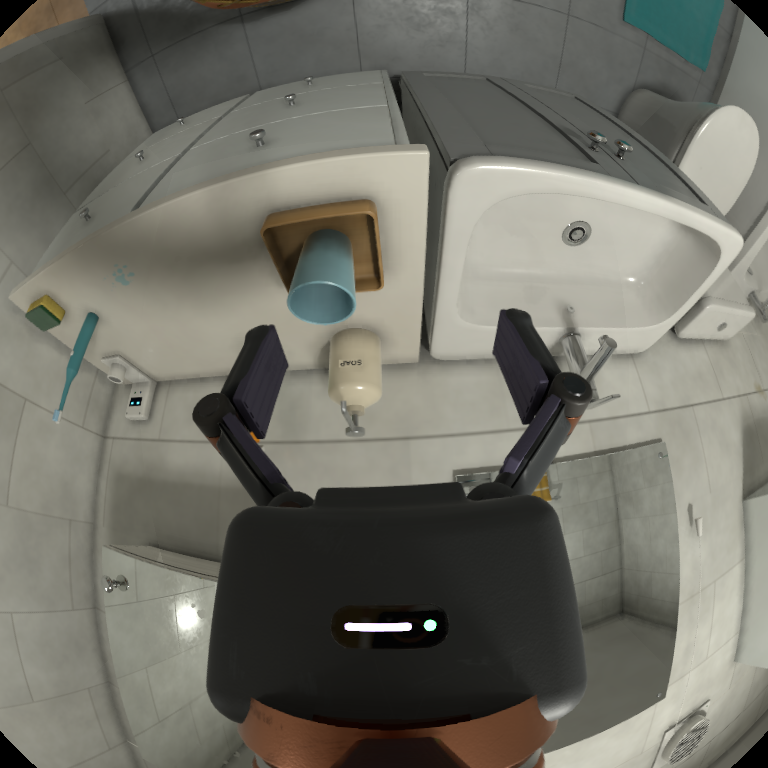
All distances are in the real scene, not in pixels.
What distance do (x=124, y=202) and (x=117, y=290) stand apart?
0.515 ft

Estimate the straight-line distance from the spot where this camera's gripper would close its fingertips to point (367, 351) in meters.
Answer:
0.382

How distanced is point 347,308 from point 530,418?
271 millimetres

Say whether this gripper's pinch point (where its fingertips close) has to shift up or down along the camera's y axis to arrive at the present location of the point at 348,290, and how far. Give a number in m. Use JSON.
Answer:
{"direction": "up", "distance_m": 0.072}

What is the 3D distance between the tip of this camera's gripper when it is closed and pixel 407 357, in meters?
0.500

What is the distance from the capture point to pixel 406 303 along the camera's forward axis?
47.3 centimetres

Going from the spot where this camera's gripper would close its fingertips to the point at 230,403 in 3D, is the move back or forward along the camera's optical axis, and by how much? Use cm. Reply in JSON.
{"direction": "back", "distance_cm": 3.6}

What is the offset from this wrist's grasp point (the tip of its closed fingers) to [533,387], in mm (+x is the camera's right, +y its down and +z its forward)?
(49, 22, -38)

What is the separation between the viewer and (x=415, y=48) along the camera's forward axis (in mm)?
546

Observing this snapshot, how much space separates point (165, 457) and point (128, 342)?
279 millimetres

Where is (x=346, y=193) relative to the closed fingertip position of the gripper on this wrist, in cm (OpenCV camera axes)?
(-4.2, -18.4, 15.6)

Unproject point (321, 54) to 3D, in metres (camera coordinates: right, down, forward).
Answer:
(-0.190, -1.003, 0.552)

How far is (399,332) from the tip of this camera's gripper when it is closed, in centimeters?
41.9

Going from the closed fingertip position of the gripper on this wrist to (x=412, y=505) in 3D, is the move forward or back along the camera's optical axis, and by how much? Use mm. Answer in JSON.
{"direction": "back", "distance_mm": 76}

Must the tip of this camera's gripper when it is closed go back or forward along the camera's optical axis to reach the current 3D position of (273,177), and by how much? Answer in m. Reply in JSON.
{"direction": "forward", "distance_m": 0.127}

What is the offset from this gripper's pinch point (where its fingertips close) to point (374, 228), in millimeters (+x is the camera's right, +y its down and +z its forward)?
(-12, -146, 172)

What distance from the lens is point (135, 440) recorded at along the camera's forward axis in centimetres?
61.8

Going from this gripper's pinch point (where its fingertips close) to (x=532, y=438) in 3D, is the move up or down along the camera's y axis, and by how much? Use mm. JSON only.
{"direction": "down", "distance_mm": 36}

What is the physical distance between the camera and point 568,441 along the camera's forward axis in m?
0.560

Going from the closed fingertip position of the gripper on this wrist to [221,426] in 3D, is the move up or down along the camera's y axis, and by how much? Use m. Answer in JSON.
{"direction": "down", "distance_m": 0.035}
